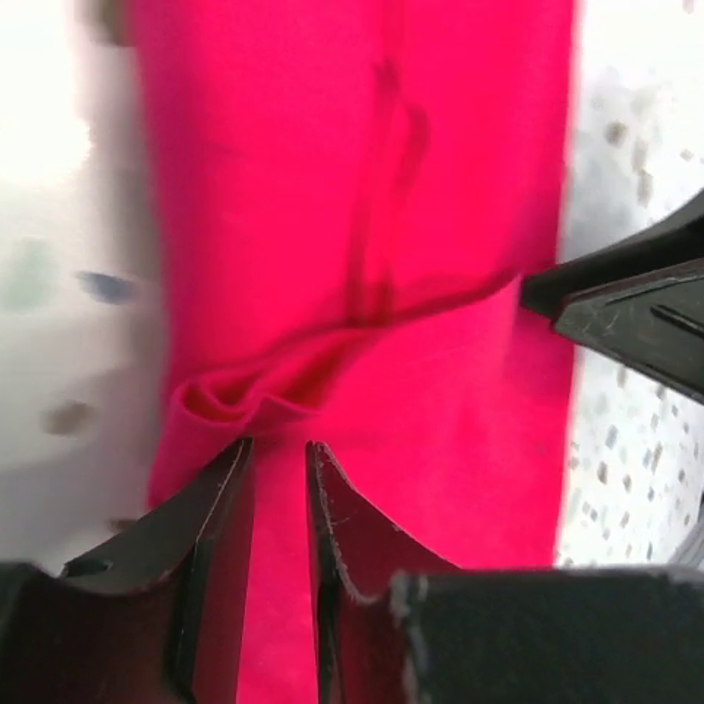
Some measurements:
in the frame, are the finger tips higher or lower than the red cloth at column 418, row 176 lower
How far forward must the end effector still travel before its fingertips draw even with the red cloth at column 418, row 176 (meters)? 0.092
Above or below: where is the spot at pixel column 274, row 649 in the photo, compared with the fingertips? below
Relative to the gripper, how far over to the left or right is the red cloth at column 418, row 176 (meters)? 0.045 right
